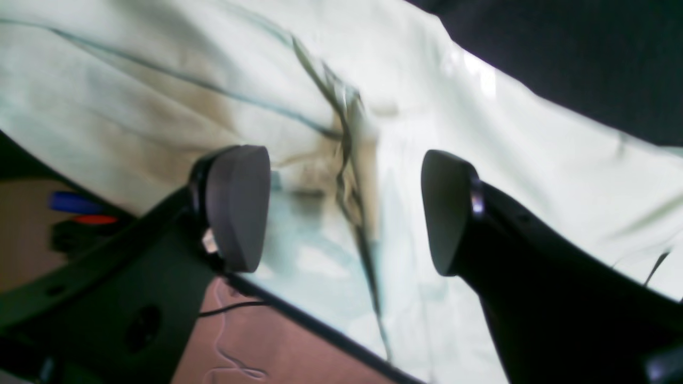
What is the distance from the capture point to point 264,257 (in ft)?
0.708

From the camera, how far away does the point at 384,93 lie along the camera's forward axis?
191 mm

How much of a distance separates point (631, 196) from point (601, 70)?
0.084 m

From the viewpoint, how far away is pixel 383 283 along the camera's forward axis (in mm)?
214

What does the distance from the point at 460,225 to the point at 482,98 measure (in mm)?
141

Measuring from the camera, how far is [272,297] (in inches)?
8.77

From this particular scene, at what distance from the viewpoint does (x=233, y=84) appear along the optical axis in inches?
7.78

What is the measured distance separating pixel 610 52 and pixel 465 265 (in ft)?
0.635

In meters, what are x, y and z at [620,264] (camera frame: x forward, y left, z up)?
(0.200, -0.193, -0.050)

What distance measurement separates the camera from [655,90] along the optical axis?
0.178 meters

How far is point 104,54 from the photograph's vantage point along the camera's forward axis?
200 millimetres

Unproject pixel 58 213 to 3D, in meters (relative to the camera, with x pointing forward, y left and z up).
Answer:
(0.223, 0.219, -0.016)

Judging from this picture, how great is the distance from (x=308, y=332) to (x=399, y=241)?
10.1 centimetres

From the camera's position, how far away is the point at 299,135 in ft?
0.658

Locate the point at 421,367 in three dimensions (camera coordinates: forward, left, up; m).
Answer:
(0.225, -0.061, -0.135)

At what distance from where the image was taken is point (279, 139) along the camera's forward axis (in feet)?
0.663

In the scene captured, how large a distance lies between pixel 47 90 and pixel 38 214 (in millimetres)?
96

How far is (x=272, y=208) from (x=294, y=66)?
0.320 ft
